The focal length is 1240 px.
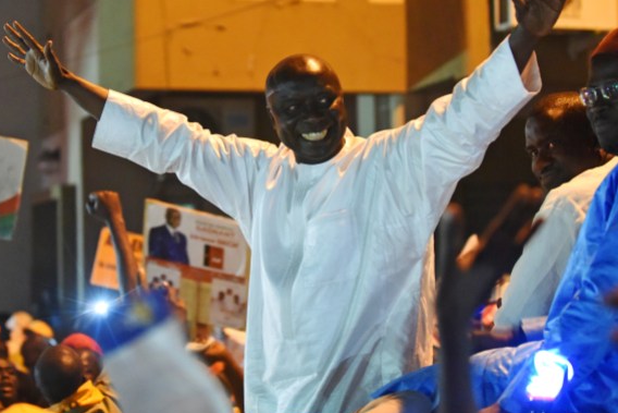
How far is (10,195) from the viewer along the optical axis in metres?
8.73

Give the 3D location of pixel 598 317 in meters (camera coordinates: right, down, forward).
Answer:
(0.80, 0.31, 3.46)

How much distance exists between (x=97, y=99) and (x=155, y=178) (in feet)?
43.1

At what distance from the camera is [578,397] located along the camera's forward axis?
353 cm

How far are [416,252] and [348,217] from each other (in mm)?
261

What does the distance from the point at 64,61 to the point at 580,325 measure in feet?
58.0

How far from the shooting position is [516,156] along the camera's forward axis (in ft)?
54.0

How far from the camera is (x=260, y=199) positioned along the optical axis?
453 cm

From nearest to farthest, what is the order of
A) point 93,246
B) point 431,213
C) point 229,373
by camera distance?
point 431,213 < point 229,373 < point 93,246

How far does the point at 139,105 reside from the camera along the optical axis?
464cm

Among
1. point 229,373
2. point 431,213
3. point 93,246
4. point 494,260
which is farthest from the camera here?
point 93,246

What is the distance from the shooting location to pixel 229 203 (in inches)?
185

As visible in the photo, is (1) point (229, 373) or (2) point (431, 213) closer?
(2) point (431, 213)

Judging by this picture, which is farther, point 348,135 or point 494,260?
point 348,135

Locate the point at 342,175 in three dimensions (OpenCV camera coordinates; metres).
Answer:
(0.12, -0.11, 4.35)

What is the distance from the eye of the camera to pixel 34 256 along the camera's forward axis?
75.4ft

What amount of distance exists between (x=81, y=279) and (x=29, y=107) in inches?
188

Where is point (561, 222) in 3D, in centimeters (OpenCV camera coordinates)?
(88, 6, 435)

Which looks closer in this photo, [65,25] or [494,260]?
[494,260]

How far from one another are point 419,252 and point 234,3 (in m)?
13.0

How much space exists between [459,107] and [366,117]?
13628mm

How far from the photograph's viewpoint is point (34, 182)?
902 inches

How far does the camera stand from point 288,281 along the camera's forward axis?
4374 mm
